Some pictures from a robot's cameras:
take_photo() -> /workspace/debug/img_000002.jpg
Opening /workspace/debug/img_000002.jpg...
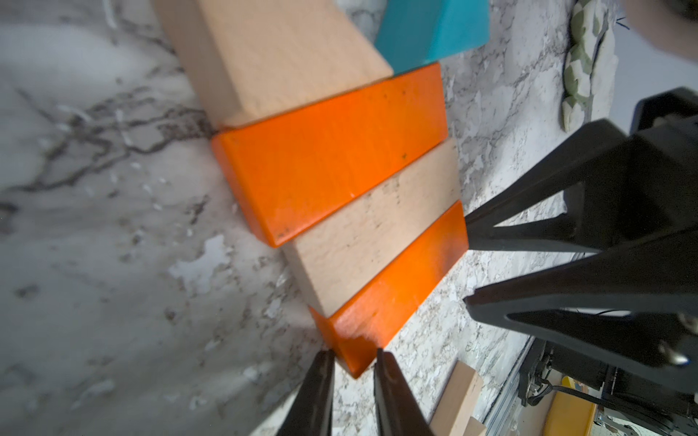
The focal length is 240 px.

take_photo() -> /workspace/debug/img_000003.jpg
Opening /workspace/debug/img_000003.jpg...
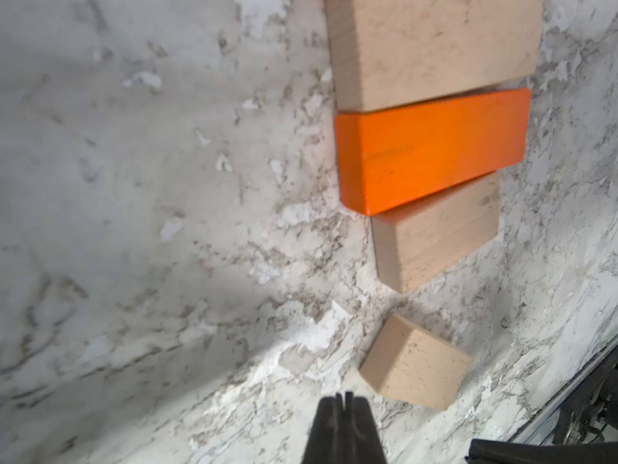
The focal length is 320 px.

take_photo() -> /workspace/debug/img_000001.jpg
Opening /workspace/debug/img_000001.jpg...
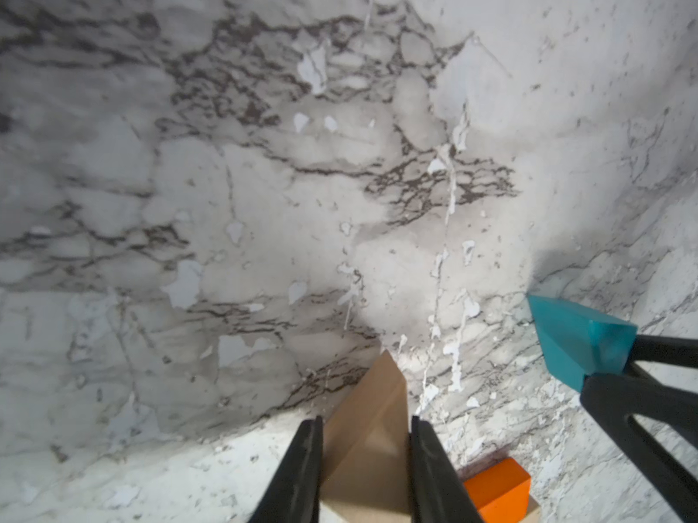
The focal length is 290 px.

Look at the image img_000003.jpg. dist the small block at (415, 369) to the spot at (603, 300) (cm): 29.1
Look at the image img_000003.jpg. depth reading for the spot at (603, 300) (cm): 29.3
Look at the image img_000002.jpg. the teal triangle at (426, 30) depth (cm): 7.5
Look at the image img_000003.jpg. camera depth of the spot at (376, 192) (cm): 9.9
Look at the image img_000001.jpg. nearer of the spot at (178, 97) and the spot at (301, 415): spot at (178, 97)
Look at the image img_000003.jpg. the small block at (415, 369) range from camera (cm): 13.6
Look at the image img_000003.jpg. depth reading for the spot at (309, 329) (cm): 11.9
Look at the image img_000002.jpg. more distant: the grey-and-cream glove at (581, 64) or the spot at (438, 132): grey-and-cream glove at (581, 64)
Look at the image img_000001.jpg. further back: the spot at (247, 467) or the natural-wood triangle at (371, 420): spot at (247, 467)
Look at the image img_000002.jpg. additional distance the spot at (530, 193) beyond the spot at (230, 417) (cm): 2.5
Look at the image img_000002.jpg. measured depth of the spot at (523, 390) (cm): 32.8
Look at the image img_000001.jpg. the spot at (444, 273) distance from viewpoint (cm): 11.7
